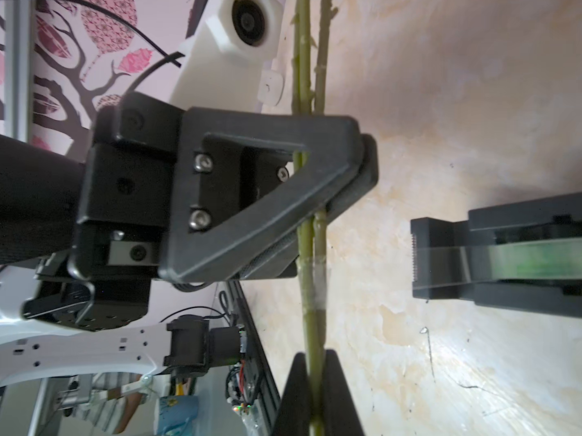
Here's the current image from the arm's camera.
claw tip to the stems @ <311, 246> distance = 4.0 cm.
